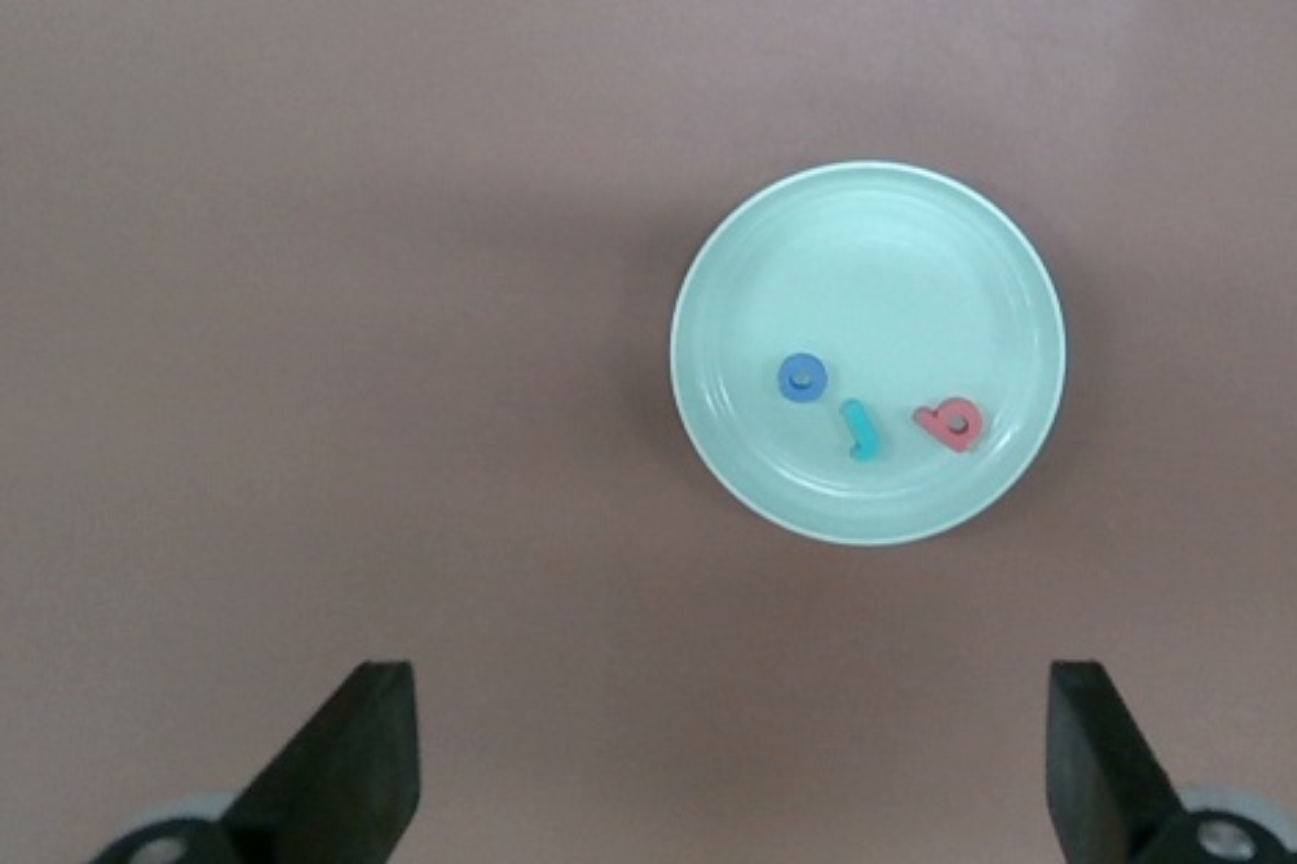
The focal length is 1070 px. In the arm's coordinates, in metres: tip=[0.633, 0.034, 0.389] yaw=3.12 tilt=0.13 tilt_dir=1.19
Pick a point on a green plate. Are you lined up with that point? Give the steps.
Green plate: pixel (878, 269)
Going straight down, the gripper lands at: (818, 239)
Gap right in the picture ≈ 0.030 m
Gap up in the picture ≈ -0.016 m
Picture right, in the arm's axes = (cos(yaw), sin(yaw)) = (cos(3.12), sin(3.12)) = (-1.000, 0.022)
Picture up, in the arm's axes = (-sin(yaw), cos(yaw)) = (-0.022, -1.000)
Move = gap right × picture right + gap up × picture up = 0.030 × (-1.000, 0.022) + (-0.016) × (-0.022, -1.000) = (-0.030, 0.017) m
New position = tip + move = (0.633, 0.034) + (-0.030, 0.017) = (0.603, 0.051) m
Distance to move = √((-0.030)² + 0.017²) = 0.034 m
Lined up (within 0.02 m)? 0.034 ≥ 0.02, so no
